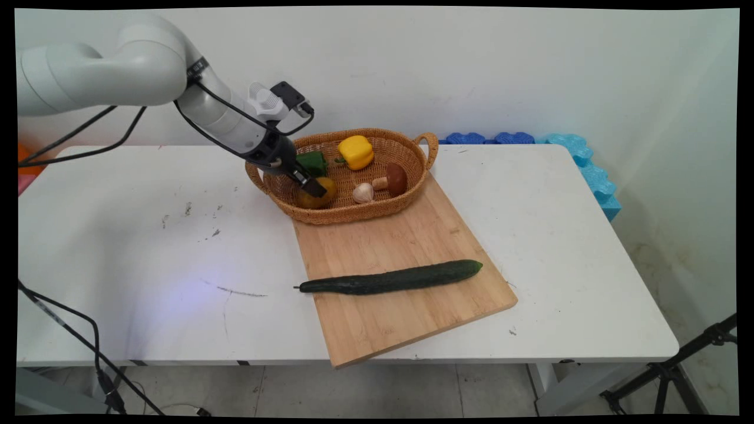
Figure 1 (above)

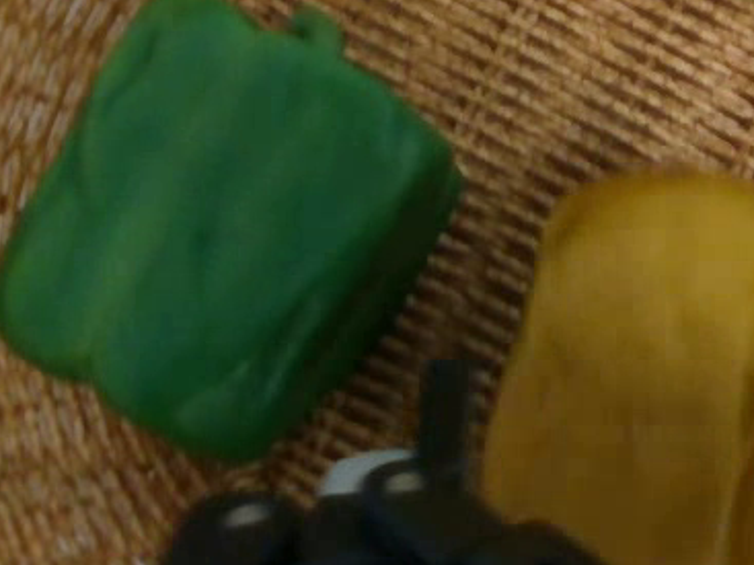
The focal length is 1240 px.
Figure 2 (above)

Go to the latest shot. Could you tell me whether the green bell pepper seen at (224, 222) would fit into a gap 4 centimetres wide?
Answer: no
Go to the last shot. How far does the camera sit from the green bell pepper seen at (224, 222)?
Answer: 21.5 centimetres
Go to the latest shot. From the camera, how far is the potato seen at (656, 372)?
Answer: 21.5 centimetres
